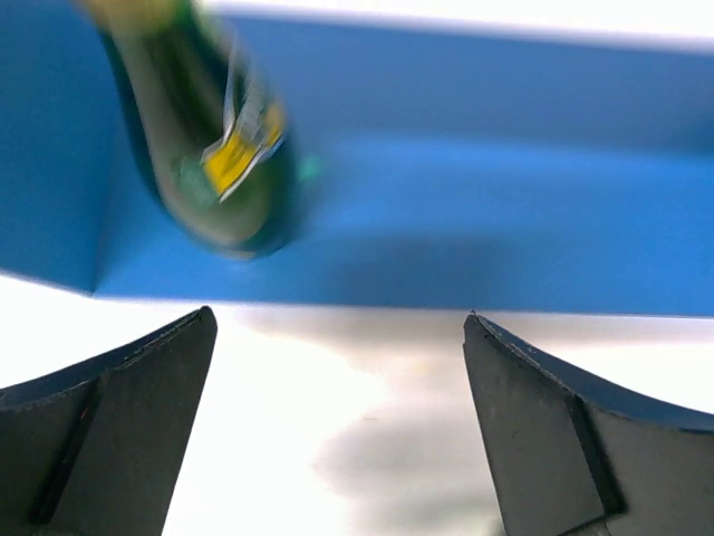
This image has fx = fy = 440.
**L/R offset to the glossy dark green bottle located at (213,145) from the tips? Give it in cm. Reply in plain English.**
To line the gripper up with the glossy dark green bottle located at (213,145), it needs to move 4.3 centimeters left.

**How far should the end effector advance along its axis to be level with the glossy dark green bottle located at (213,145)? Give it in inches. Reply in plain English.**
The along-axis distance from the fingertips to the glossy dark green bottle located at (213,145) works out to 1.8 inches.

